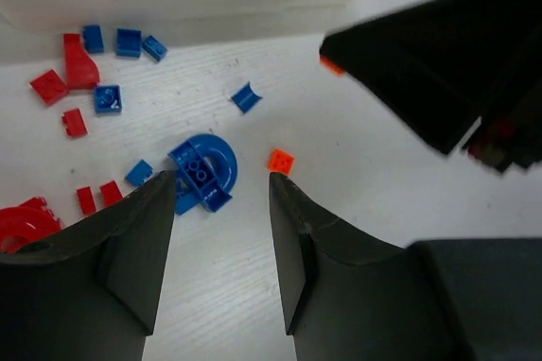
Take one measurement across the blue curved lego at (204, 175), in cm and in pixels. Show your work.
Physical size ≈ 4.9 cm
Edge pixels: (200, 135), (209, 210)
Apparent size = √((209 − 200)² + (210 − 135)²) = 76 px
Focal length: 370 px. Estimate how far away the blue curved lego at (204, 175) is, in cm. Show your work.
Depth = focal length × physical size ÷ apparent size = 370 × 4.9 ÷ 76 = 23.9 cm
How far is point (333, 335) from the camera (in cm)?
6.5
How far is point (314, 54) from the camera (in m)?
0.301
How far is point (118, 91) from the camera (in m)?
0.236
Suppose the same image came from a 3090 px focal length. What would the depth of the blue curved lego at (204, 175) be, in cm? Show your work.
Depth = focal length × physical size ÷ apparent size = 3090 × 4.9 ÷ 76 = 199.2 cm
